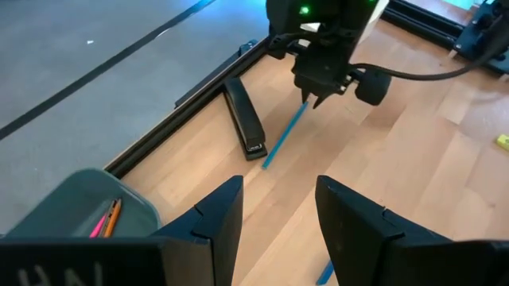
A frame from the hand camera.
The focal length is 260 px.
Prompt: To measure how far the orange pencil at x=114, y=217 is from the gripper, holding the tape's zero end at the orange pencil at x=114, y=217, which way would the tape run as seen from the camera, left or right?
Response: right

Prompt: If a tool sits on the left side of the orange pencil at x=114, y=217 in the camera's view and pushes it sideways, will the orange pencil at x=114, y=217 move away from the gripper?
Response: no

